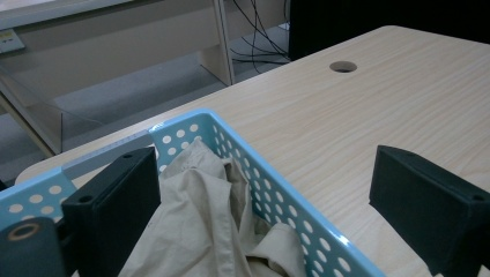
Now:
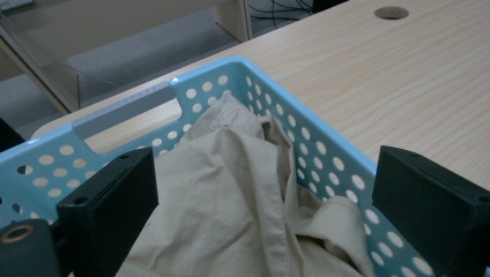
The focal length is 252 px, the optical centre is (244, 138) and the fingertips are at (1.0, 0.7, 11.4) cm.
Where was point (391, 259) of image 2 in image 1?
[323, 273]
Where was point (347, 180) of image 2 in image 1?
[286, 210]
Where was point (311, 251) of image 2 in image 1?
[258, 269]
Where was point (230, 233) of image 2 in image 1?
[192, 256]
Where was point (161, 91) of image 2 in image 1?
[140, 138]
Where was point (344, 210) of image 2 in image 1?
[284, 234]
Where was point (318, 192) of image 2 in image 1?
[271, 221]
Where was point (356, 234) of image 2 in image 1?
[291, 253]
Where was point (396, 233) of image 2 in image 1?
[322, 251]
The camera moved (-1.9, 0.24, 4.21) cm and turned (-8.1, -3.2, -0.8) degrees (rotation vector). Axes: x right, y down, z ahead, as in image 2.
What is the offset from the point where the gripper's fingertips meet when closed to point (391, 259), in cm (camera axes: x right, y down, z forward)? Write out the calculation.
In image 1: (323, 273)
Lens distortion: small
Without the rotation = (323, 273) rotated by (8.1, 3.2, 0.8) degrees = (332, 233)
Disparity in x = 332 - 391 = -59 px
Pixels from centre = 332 - 244 = 88 px
Depth = (focal length × move right - pixels from centre × move ahead) / disparity = (252 × (-1.9) - 88 × 4.21) / (-59) = (-478.8 - 370.48) / (-59) = -849.28 / (-59) = 14.4 cm
Right of the camera = (x - centre x) × depth / focal length = (391 - 244) × 14.4 / 252 = 8.4 cm
Down from the camera = (y - centre y) × depth / focal length = (259 - 138) × 14.4 / 252 = 6.9 cm
From the fingertips = (right, down, depth) - fingertips = (8.4, 6.9, 14.4) - (1.0, 0.7, 11.4) = (7.4, 6.2, 3.0) cm
Would closing now pinch that exact spot? no
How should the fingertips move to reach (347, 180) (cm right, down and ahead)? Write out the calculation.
In image 1: (286, 210)
Lens distortion: small
Without the rotation = (286, 210) rotated by (8.1, 3.2, 0.8) degrees = (298, 174)
Disparity in x = 298 - 347 = -49 px
Pixels from centre = 298 - 244 = 54 px
Depth = (focal length × move right - pixels from centre × move ahead) / disparity = (252 × (-1.9) - 54 × 4.21) / (-49) = (-478.8 - 227.34) / (-49) = -706.14 / (-49) = 14.4 cm
Right of the camera = (x - centre x) × depth / focal length = (347 - 244) × 14.4 / 252 = 5.9 cm
Down from the camera = (y - centre y) × depth / focal length = (180 - 138) × 14.4 / 252 = 2.4 cm
From the fingertips = (right, down, depth) - fingertips = (5.9, 2.4, 14.4) - (1.0, 0.7, 11.4) = (4.9, 1.7, 3.0) cm
Would closing now pinch that exact spot? no
